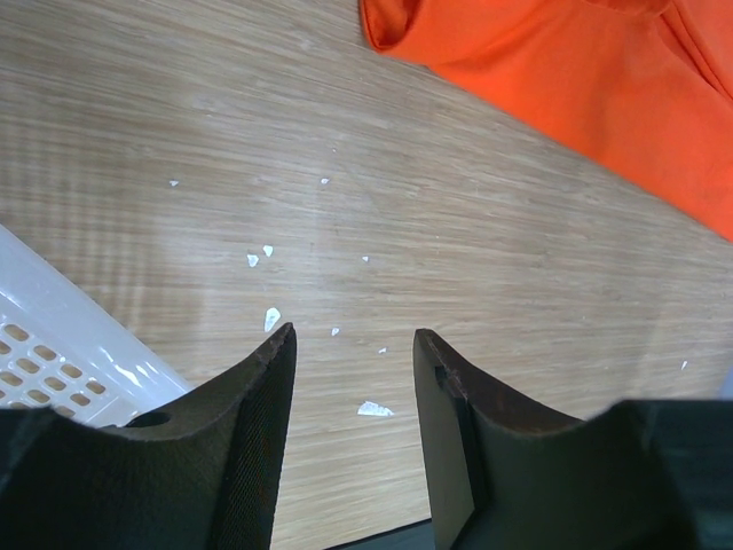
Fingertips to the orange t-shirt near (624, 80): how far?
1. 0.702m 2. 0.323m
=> 2.
